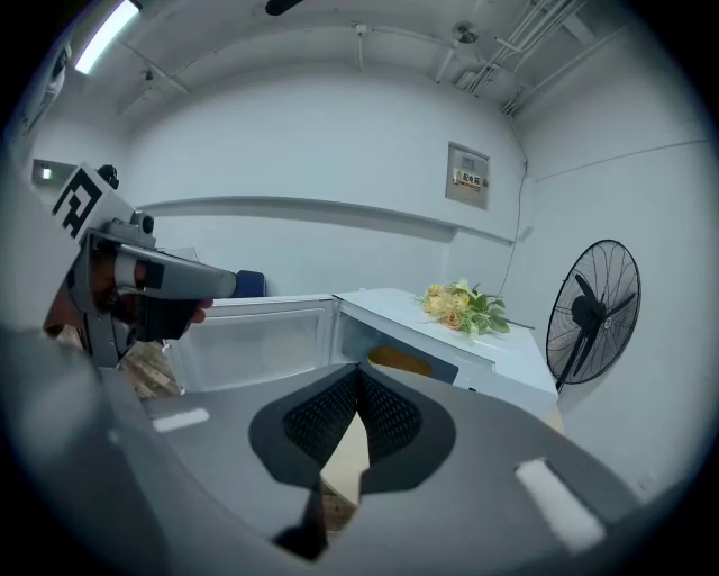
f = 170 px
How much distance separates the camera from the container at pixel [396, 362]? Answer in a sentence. The container at pixel [396, 362] has a depth from the camera of 46.9 centimeters.
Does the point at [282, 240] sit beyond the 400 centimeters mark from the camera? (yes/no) No.
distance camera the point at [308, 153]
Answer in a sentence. In this image, the depth of the point at [308, 153] is roughly 117.6 centimeters.
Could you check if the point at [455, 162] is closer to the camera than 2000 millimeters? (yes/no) Yes.
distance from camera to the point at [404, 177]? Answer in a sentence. From where the picture was taken, the point at [404, 177] is about 121.3 centimeters away.
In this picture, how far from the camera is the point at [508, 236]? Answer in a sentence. In this image, the depth of the point at [508, 236] is roughly 127.1 centimeters.
